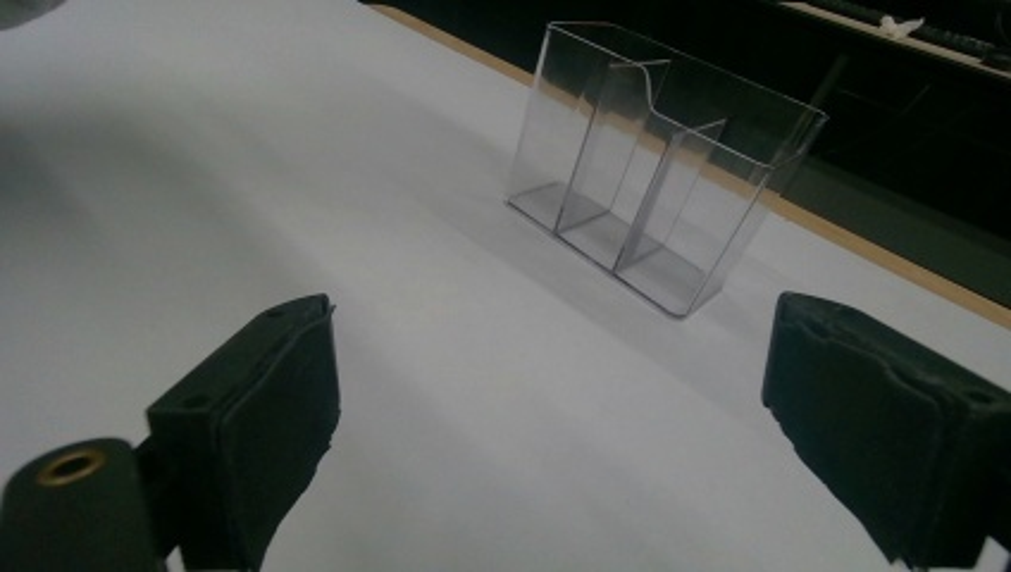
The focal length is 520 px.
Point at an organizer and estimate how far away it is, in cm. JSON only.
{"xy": [661, 141], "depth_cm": 23.0}
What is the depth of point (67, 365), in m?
0.17
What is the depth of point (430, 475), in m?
0.17
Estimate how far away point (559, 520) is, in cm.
16.3
